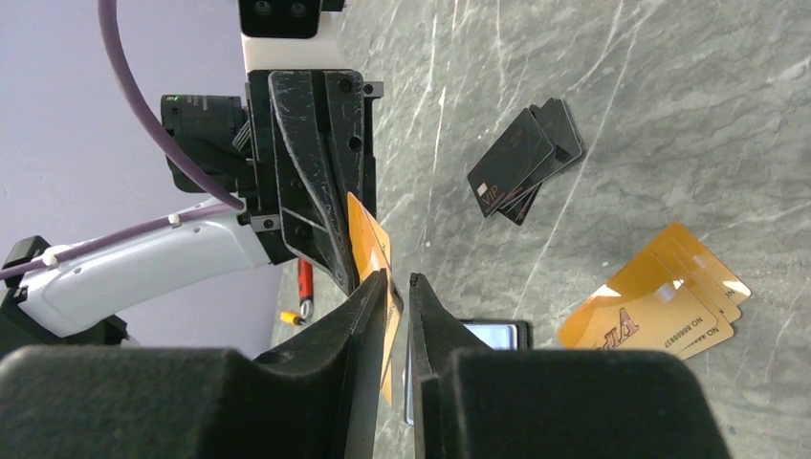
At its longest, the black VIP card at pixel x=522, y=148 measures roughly 3 inches.
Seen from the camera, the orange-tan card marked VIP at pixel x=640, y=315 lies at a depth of 10 inches.
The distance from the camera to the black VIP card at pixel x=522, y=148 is 13 inches.
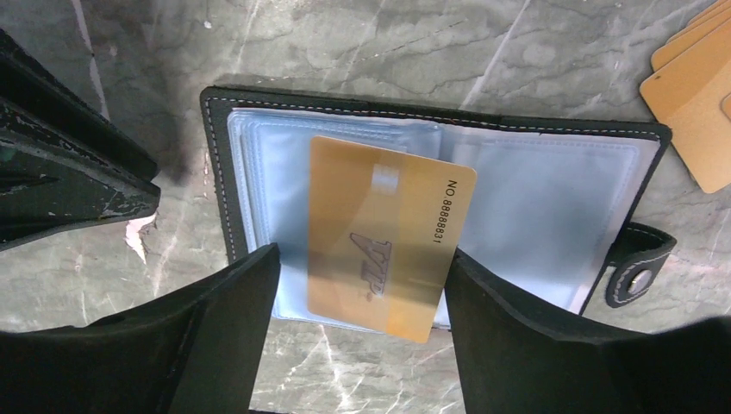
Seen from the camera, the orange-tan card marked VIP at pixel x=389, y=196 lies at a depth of 5 inches.
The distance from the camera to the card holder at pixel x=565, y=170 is 5 inches.
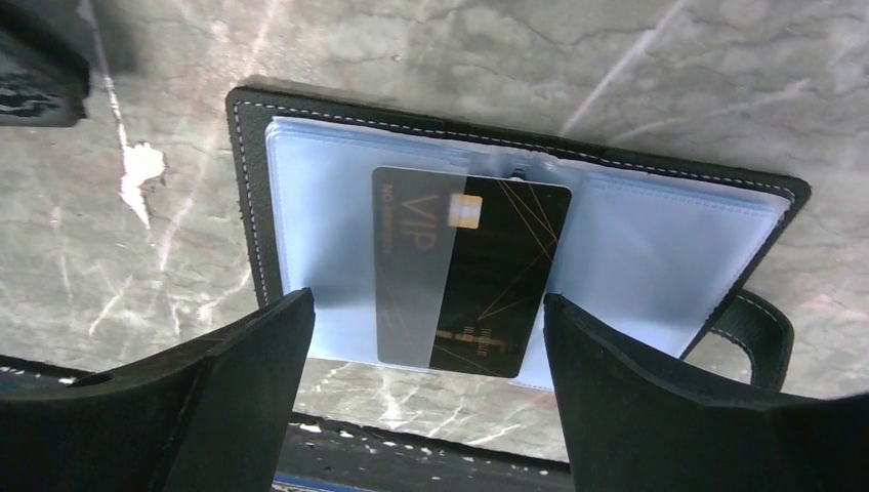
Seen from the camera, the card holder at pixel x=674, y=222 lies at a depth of 5 inches.
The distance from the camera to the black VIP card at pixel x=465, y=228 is 5 inches.
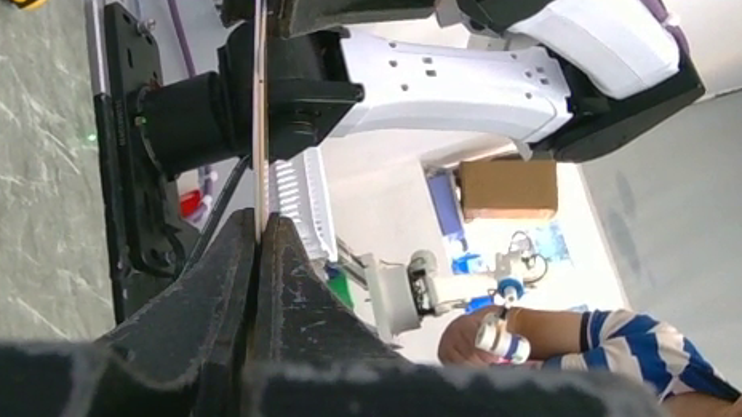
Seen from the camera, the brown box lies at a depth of 100 inches.
